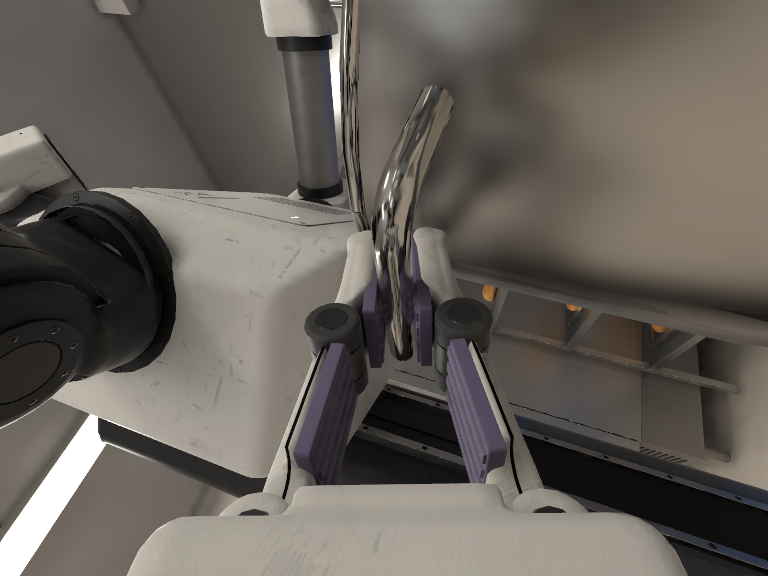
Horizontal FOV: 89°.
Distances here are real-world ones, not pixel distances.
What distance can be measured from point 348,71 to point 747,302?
14.4 centimetres

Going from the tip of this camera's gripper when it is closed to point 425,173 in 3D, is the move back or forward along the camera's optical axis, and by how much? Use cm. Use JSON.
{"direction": "back", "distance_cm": 4.4}

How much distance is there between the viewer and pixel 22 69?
1244mm

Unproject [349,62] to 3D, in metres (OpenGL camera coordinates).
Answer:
(-0.010, 0.064, -0.111)

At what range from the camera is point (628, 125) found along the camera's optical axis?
100mm

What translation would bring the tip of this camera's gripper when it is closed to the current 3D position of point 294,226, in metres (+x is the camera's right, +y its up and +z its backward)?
(-0.071, 0.043, -0.152)

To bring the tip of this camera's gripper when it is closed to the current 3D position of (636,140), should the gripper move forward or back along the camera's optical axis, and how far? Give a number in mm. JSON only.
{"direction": "back", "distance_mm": 35}

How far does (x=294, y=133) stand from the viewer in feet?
1.833

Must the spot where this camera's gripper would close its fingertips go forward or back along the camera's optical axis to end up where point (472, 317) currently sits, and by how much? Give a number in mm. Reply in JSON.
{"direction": "back", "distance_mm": 37}

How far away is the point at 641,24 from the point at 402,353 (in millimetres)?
115

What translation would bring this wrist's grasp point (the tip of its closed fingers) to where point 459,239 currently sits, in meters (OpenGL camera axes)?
(0.023, 0.016, -0.011)

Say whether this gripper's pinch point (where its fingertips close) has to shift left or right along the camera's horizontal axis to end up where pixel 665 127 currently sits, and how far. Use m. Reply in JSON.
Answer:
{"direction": "right", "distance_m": 0.065}

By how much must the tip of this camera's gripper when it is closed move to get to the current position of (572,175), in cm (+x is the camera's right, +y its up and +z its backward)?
(4.9, 3.0, 2.4)

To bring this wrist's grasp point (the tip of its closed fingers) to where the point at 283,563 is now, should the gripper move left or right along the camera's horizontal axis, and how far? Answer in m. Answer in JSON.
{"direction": "left", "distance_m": 0.017}

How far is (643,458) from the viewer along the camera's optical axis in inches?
16.78

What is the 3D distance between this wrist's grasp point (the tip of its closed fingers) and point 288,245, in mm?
144

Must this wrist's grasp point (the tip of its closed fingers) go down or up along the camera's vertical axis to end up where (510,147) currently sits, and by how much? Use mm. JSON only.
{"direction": "up", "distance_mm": 38}

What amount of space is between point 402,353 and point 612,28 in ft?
0.367

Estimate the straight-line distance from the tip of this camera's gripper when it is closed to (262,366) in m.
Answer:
0.155

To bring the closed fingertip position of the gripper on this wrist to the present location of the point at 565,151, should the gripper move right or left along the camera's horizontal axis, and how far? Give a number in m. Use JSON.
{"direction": "right", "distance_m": 0.045}
